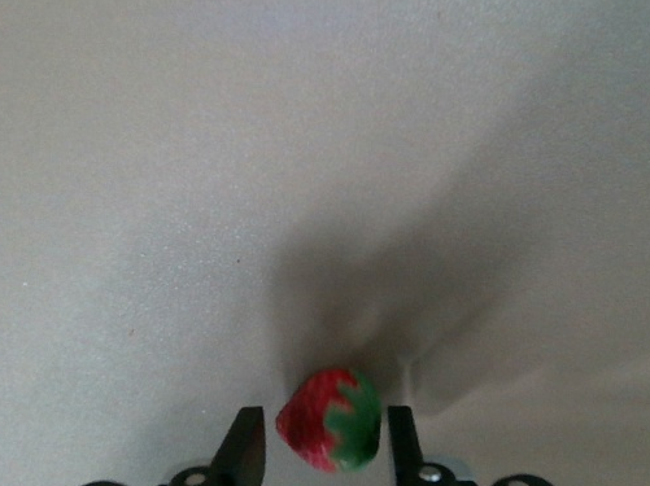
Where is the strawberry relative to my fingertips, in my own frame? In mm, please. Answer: Right: 1 millimetre; up: 9 millimetres; back: 13 millimetres
